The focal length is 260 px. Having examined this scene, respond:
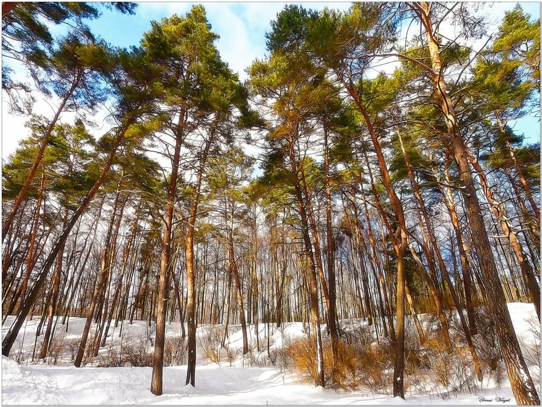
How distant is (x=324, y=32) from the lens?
5.93 meters

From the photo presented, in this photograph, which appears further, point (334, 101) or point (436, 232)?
point (436, 232)

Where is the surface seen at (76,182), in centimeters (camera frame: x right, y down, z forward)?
(-699, -75, 938)

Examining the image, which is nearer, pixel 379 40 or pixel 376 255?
pixel 379 40

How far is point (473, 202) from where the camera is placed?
4.64m

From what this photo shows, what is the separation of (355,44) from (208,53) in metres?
4.36

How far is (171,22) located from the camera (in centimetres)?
877

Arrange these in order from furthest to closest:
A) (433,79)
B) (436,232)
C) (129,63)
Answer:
(436,232) → (129,63) → (433,79)

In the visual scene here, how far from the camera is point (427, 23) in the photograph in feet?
17.9

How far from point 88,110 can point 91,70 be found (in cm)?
139

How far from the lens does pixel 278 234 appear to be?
16.6 meters

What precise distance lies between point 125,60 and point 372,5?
20.2ft

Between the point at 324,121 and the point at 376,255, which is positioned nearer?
the point at 324,121

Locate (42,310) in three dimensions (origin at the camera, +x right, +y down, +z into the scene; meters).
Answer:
(-14.23, 6.69, 16.33)

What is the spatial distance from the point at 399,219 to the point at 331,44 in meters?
4.50

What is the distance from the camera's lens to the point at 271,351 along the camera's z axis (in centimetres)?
1425

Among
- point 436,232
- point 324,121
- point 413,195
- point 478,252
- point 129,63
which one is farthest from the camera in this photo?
point 436,232

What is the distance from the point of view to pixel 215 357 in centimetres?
1297

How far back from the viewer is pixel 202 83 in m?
7.89

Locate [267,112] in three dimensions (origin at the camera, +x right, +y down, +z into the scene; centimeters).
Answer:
(-13, -319, 916)

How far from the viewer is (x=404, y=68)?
7.88 m

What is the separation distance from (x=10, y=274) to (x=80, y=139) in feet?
39.4

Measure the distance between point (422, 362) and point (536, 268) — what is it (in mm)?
8309
